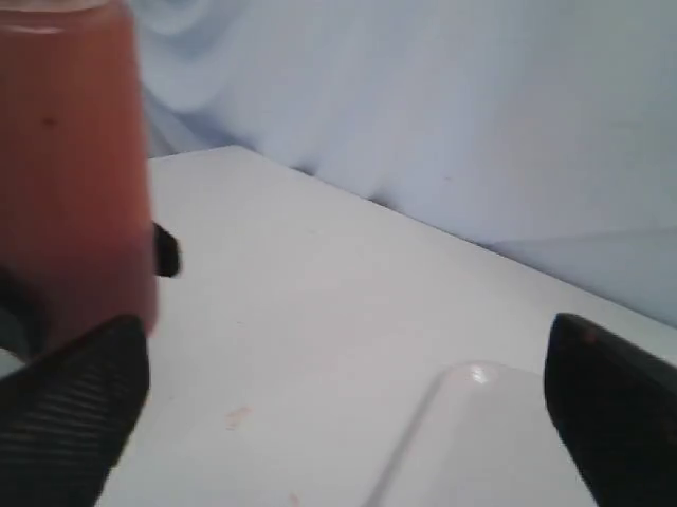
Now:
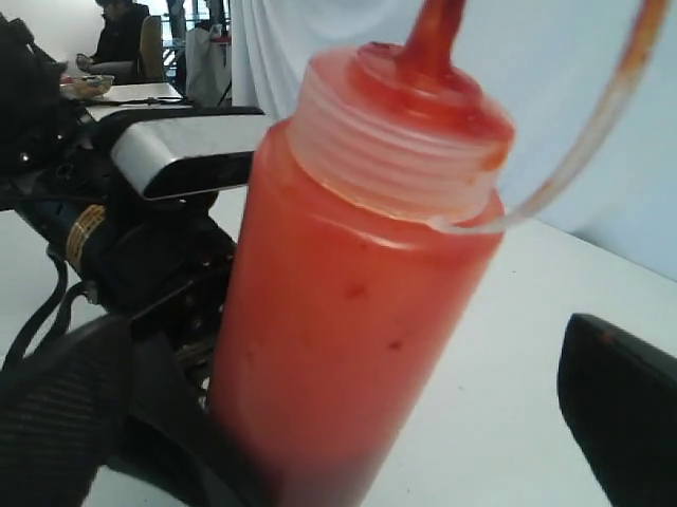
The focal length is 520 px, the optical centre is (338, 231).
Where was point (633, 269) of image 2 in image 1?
[407, 222]
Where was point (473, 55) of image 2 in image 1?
[279, 45]
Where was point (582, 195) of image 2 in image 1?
[369, 164]
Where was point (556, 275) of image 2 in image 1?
[346, 230]
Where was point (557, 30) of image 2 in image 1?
[335, 22]
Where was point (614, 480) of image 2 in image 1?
on the gripper
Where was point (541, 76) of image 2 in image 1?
[329, 63]
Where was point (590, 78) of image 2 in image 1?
[362, 63]
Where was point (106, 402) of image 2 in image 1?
on the gripper
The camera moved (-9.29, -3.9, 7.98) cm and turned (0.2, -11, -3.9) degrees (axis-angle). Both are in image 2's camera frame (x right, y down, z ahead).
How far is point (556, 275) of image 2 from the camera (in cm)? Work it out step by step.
Same point in image 1: (346, 230)
Lens distortion: small
With the camera's turn undone = (346, 230) rotated by (-0.2, 11, 3.9) degrees = (447, 236)
Shift in x = 447 − 556 = -109 px
Pixels from centre = 447 − 338 = 109 px
Depth = (focal length × move right − pixels from centre × move ahead) / shift = (520 × (-9.29) − 109 × 7.98) / (-109) = (-4830.8 − 869.82) / (-109) = -5700.62 / (-109) = 52.3 cm
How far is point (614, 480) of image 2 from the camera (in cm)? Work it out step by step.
Same point in image 1: it moves with the camera, so can't triangulate
Depth by eye ≈ 10.0 cm
